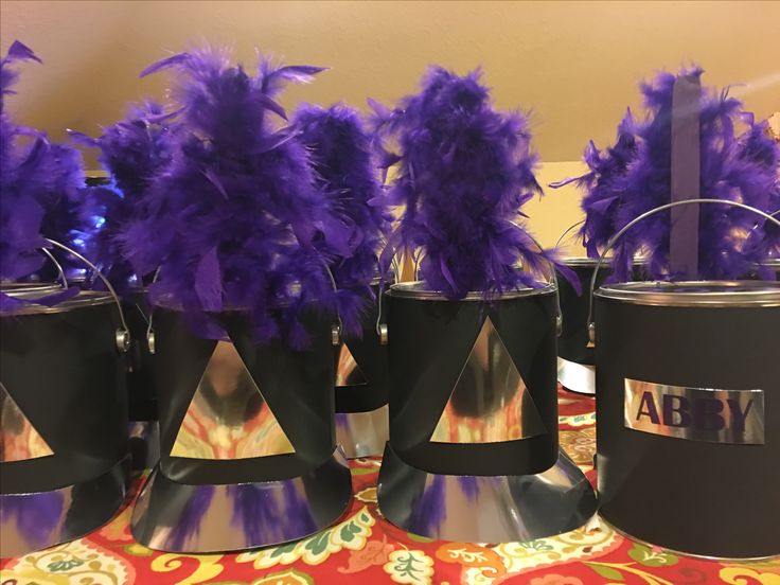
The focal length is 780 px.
viewer distance to the purple feather at (233,206) - 645 mm
line length the black paper wrap at (441,367) to the triangle cutout at (489,397) - 51 mm
the black paper wrap at (441,367) camera distance - 715 mm
